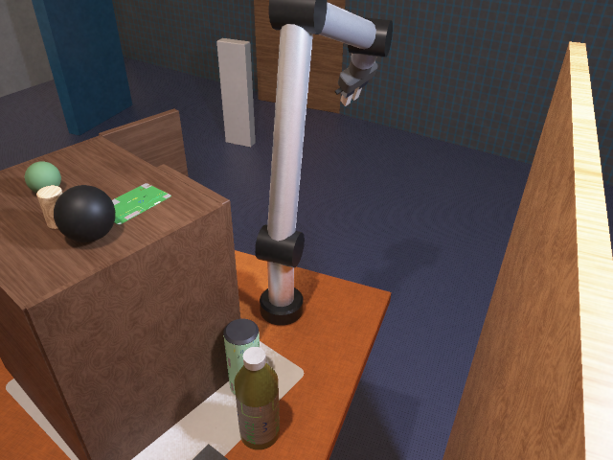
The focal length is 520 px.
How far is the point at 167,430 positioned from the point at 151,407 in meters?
0.074

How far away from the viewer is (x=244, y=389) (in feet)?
2.279

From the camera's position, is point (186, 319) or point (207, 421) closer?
point (186, 319)

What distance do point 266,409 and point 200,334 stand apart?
0.472ft

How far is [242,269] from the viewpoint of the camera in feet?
3.596

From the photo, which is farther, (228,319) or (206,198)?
(228,319)

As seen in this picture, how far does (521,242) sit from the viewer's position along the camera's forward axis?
676 millimetres

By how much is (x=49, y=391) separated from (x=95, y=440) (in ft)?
0.298

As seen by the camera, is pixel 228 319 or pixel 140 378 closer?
pixel 140 378

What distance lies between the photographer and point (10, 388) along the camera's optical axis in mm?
848

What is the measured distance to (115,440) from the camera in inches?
27.82

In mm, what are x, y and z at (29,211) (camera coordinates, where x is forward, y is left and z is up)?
(665, 357, 24)

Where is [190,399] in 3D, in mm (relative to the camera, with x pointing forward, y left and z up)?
(801, 180, -262)

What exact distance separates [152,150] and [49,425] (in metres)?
0.476

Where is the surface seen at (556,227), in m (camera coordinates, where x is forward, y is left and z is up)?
(0.431, -0.208, 0.002)

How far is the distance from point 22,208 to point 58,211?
0.440ft

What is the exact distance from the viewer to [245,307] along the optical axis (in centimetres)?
100.6

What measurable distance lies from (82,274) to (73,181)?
214 mm

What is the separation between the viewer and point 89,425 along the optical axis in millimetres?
657

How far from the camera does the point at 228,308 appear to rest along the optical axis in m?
0.780

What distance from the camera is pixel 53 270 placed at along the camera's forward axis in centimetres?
57.1
